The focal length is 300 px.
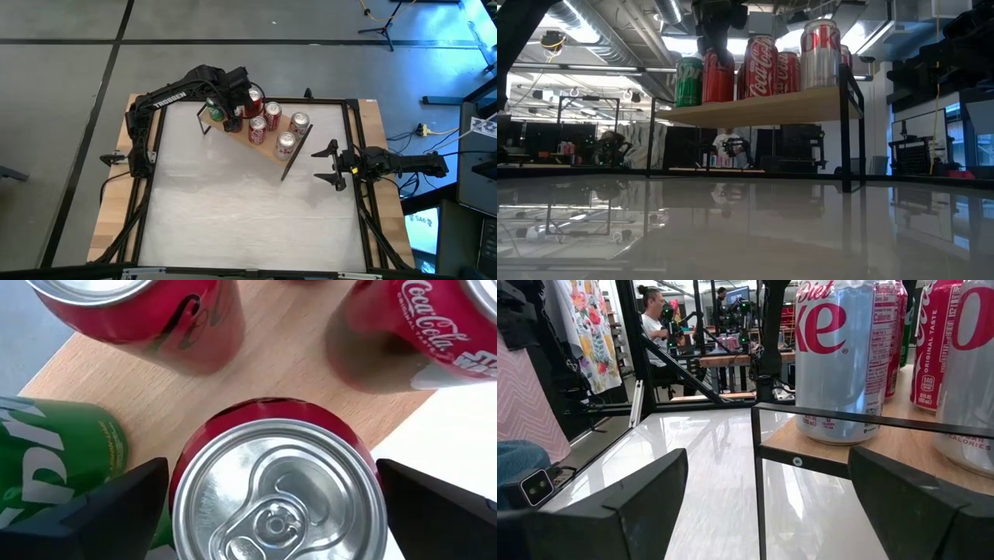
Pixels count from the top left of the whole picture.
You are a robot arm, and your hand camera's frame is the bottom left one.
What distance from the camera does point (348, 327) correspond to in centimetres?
13.9

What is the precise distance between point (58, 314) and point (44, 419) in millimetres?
60

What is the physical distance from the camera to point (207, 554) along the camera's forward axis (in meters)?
0.08

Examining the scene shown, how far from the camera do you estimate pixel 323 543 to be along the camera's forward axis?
80mm

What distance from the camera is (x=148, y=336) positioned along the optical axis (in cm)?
9.0

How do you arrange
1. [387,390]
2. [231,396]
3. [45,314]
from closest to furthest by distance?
[387,390], [231,396], [45,314]

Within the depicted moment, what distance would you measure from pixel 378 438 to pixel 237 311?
121 mm

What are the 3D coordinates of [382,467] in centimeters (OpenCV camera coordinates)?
(4.4, 1.6, 10.1)

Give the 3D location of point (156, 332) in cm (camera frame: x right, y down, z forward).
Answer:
(-2.8, -2.7, 9.0)

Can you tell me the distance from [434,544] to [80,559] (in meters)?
0.08

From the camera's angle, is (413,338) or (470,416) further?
(470,416)

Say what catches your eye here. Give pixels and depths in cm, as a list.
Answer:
- standing red can (278, 498): 8.0 cm
- Sprite can (20, 461): 10.3 cm

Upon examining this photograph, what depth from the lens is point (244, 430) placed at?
0.266 ft

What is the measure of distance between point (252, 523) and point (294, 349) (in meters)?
0.14

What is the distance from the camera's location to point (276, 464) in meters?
0.08

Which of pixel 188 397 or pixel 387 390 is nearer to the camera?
pixel 387 390

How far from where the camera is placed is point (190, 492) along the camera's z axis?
3.17 inches

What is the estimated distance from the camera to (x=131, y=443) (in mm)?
201
